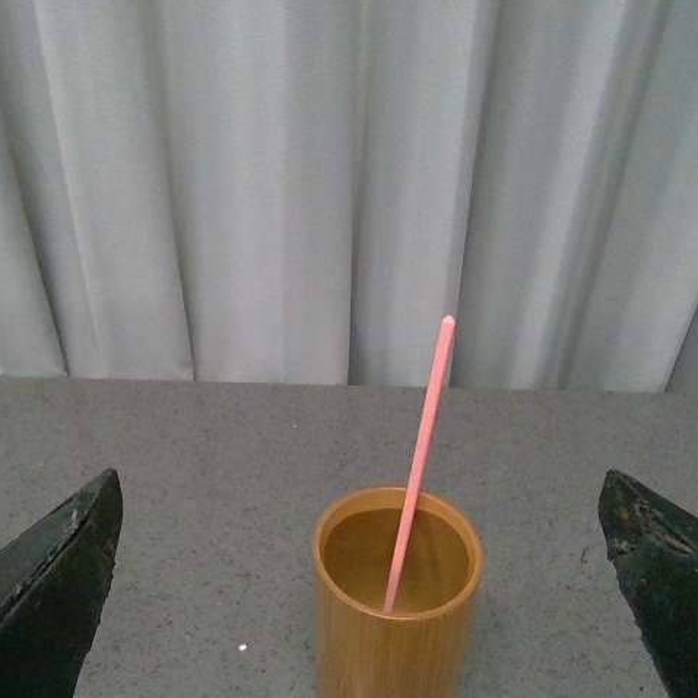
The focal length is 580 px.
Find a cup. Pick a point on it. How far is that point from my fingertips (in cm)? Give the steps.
Where the fingertips would meet: pixel (347, 485), depth: about 10.0 cm
Cup: pixel (403, 653), depth: about 26.5 cm
Ahead = object depth - fingertip depth = 26.5 - 10.0 = 16.5 cm
Right of the fingertips: about 3.9 cm
Down from the fingertips: about 11.4 cm
Straight-line distance = sqrt(ahead^2 + right^2 + down^2) = sqrt(16.5^2 + 3.9^2 + 11.4^2) = 20.4 cm
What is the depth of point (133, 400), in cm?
60.9
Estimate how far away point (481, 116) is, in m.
0.509
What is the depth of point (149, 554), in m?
0.440
